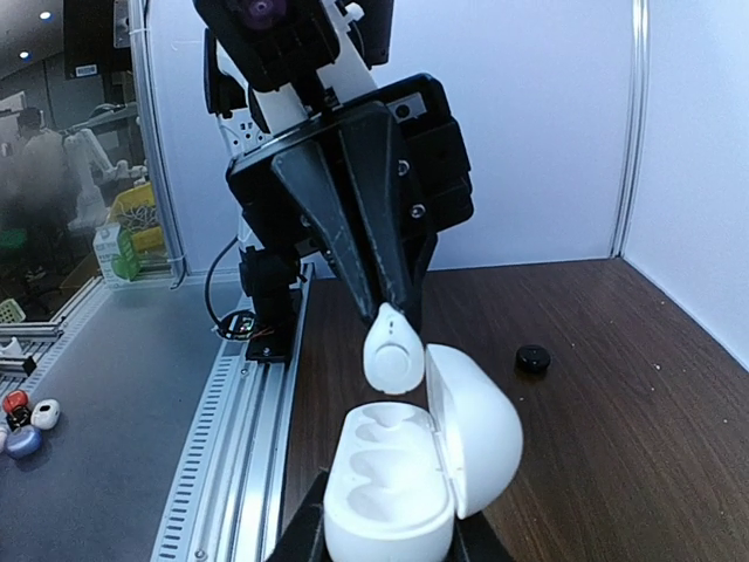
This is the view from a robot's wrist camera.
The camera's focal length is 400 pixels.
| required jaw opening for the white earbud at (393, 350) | 0.015 m |
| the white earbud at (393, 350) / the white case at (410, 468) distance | 0.031 m |
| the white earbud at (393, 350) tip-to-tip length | 0.023 m |
